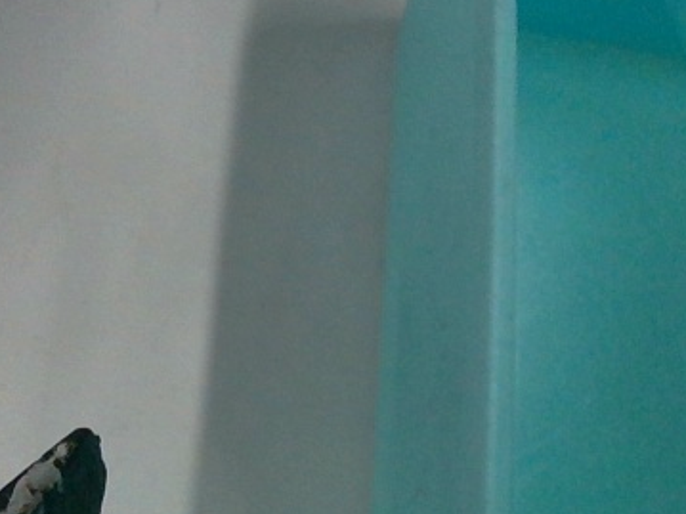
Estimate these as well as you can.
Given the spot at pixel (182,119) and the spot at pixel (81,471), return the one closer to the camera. spot at pixel (81,471)
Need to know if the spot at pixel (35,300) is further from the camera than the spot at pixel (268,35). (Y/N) N
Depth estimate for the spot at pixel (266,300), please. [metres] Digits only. 0.20
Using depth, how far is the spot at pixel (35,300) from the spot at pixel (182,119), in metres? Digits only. 0.06
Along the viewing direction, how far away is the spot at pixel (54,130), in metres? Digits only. 0.19
